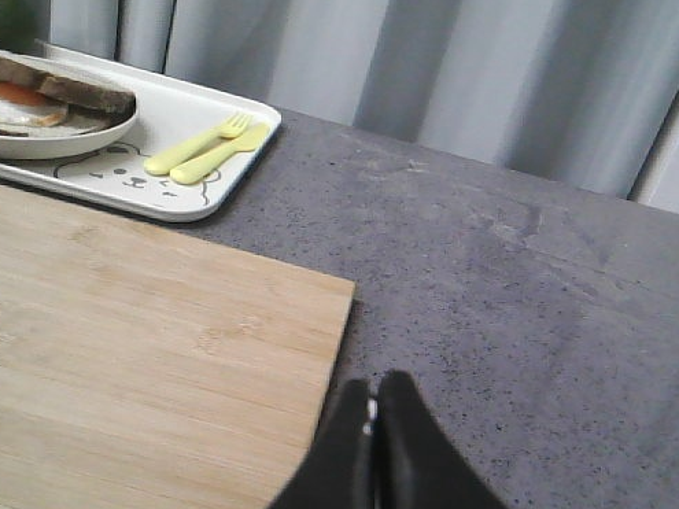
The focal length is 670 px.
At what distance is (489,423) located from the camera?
15.14 inches

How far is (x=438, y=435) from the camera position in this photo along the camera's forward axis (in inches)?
3.55

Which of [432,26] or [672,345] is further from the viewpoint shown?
[432,26]

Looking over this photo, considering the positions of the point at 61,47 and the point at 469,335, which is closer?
the point at 469,335

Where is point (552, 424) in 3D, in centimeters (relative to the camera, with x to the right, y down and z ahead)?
(12.5, 10.0, 39.5)

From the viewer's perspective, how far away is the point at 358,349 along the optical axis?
1.368 feet

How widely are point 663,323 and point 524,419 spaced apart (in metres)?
0.199

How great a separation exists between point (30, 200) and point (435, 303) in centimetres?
28.0

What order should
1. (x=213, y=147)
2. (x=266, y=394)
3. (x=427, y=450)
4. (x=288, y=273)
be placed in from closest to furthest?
(x=427, y=450) < (x=266, y=394) < (x=288, y=273) < (x=213, y=147)

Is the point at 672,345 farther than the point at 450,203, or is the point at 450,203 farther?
the point at 450,203

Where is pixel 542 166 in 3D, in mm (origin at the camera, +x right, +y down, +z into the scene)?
(233, -101, 763)

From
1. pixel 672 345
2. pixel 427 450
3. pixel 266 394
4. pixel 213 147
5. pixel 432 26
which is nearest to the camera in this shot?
pixel 427 450

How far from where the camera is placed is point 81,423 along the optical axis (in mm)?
309

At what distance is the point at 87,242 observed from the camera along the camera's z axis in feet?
1.400

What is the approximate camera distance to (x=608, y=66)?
0.700m

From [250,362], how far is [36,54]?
1.660 feet

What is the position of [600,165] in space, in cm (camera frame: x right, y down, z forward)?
(29.2, -10.0, 74.5)

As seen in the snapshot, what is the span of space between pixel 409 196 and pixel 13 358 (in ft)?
1.249

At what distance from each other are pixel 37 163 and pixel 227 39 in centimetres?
31.6

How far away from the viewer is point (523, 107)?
734 mm

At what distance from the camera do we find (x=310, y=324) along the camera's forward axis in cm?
40.1

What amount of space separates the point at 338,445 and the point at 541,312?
17.25 inches

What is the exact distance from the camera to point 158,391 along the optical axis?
332mm
